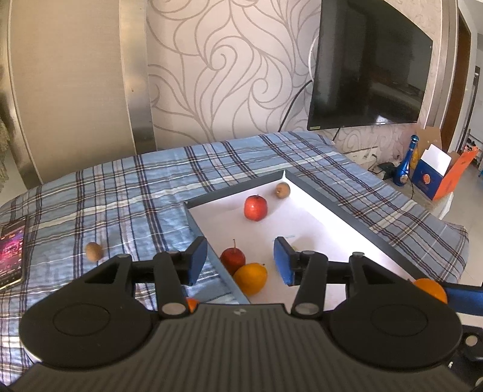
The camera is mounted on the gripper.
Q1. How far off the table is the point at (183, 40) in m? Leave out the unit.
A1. 0.242

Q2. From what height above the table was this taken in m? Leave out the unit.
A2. 0.226

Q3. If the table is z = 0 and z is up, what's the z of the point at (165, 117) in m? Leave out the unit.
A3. 0.045

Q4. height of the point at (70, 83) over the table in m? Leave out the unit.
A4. 0.192

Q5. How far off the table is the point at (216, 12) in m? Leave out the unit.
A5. 0.318

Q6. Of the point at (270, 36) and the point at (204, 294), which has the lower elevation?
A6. point at (204, 294)

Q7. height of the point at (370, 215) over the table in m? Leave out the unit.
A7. 0.000

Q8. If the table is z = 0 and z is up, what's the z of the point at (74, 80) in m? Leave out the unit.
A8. 0.198

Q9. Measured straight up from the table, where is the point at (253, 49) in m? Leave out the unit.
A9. 0.214

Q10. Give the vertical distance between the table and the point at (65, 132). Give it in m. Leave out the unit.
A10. 0.084

